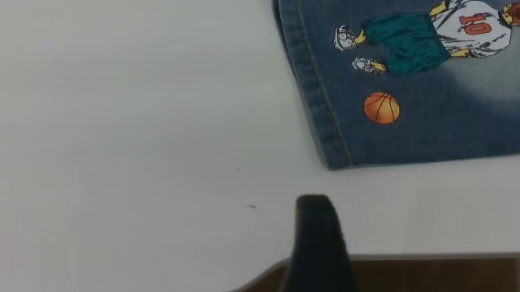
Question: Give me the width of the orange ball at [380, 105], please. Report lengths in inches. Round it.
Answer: 1

